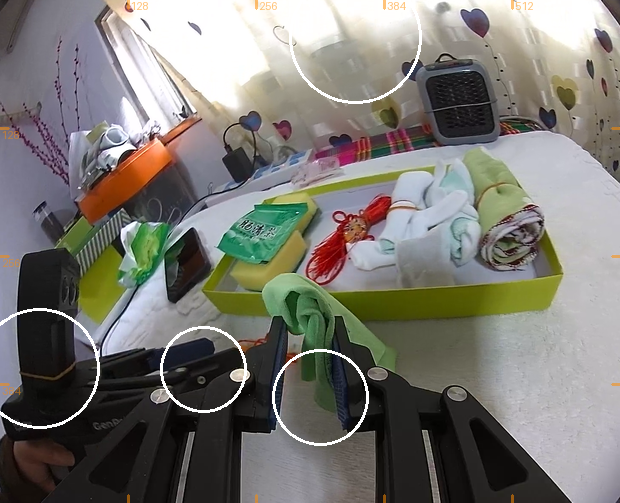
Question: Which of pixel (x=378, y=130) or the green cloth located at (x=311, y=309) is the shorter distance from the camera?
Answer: Should be the green cloth located at (x=311, y=309).

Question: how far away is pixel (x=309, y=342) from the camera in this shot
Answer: The camera is 11.4 centimetres from pixel (x=309, y=342).

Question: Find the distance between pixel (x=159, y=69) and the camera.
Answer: 54.1 centimetres from the camera.

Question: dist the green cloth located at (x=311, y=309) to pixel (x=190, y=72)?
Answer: approx 57.8 centimetres

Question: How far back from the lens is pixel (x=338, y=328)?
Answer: Around 10.6 centimetres.

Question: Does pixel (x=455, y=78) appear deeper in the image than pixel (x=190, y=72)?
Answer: no

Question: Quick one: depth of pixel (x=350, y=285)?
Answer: The camera is 20.2 centimetres from pixel (x=350, y=285).

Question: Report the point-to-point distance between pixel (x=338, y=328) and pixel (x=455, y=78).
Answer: About 37.4 centimetres, straight-line.

